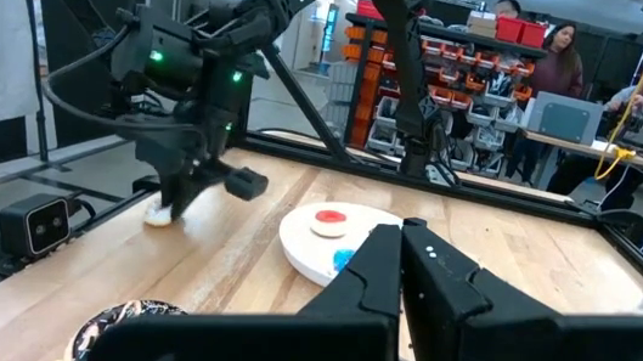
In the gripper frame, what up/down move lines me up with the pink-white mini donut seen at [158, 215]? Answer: down 16.0 cm
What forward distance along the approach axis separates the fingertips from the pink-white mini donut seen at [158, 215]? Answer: 31.2 cm
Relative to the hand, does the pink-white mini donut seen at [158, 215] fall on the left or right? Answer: left
